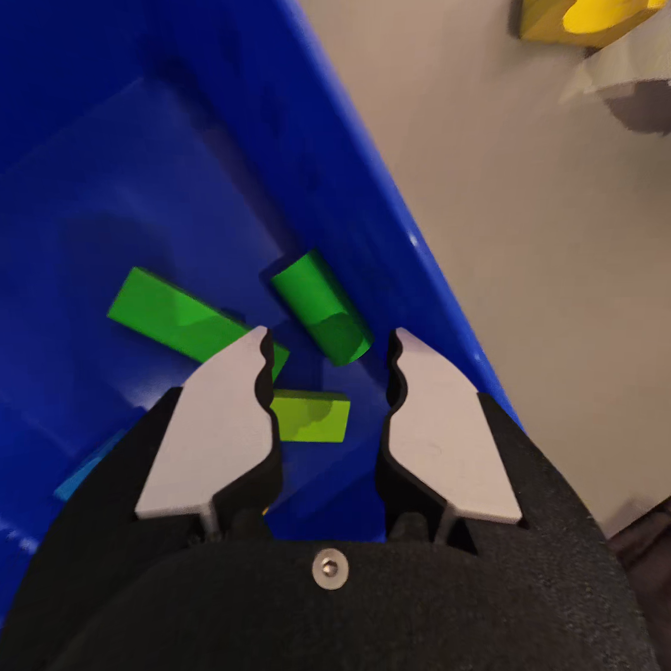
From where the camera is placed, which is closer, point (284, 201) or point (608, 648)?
point (608, 648)

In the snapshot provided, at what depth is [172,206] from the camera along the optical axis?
6.59 inches

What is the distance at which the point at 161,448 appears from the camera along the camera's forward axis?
7.1 centimetres

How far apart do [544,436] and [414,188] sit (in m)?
0.224

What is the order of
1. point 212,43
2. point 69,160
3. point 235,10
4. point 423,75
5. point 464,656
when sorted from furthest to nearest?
point 423,75
point 69,160
point 212,43
point 235,10
point 464,656

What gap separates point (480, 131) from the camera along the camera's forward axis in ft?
0.640

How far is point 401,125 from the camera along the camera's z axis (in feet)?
0.608

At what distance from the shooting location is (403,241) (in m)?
0.098

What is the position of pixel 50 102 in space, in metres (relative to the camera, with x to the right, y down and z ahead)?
(-0.121, -0.098, 0.137)

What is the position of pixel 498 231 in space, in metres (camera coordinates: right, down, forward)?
(0.108, -0.068, 0.211)

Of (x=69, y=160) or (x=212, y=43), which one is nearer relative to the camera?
(x=212, y=43)

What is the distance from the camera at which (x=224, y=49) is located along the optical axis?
0.115 meters

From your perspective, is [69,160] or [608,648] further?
[69,160]

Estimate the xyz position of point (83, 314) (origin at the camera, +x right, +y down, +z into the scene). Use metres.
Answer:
(-0.136, -0.010, 0.168)

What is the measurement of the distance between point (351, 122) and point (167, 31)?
0.412 feet

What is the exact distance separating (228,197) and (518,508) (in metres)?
0.182

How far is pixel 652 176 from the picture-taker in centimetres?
22.5

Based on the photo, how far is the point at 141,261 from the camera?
169mm

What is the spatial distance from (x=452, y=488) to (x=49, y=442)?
0.708ft

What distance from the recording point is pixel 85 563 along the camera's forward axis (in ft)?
0.166

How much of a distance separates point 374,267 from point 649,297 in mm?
261

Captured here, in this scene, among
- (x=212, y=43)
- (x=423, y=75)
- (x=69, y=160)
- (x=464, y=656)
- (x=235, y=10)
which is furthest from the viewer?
(x=423, y=75)

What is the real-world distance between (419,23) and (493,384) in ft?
0.644
